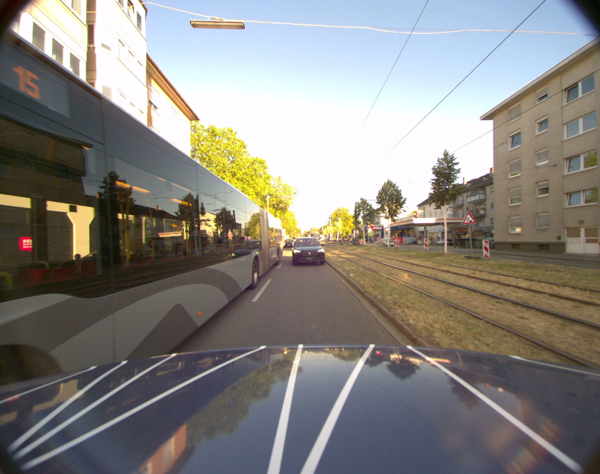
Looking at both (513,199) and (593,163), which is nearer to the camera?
(593,163)

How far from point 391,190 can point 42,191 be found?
26.3 meters

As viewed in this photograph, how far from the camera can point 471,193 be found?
43236 millimetres

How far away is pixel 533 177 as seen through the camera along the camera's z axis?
18.6 meters

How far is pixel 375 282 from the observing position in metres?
7.07

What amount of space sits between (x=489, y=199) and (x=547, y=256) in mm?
31303

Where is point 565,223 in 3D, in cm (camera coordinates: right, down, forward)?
(2063, -123, 1644)

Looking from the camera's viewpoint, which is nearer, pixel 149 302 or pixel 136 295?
pixel 136 295

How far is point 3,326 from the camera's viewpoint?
1.15 meters

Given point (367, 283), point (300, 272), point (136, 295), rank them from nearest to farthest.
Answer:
point (136, 295) < point (367, 283) < point (300, 272)

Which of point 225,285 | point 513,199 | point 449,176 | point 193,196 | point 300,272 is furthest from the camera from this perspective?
point 513,199

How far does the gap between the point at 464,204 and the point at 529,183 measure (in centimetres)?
3161

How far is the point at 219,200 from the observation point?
4.13 m

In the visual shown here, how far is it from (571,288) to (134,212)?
1211 centimetres

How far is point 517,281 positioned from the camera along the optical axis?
7410mm

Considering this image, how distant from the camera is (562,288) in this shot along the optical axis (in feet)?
20.8

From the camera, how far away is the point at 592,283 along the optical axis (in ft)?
22.1

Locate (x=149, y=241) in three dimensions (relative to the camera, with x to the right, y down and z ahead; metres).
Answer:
(-3.08, 0.05, 4.28)

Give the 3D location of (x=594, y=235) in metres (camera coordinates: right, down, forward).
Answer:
(20.82, -0.25, 14.96)

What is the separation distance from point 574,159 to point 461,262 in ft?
49.4

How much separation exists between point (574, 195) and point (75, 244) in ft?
92.1

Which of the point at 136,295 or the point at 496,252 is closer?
the point at 136,295

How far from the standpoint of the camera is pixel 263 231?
8.41m
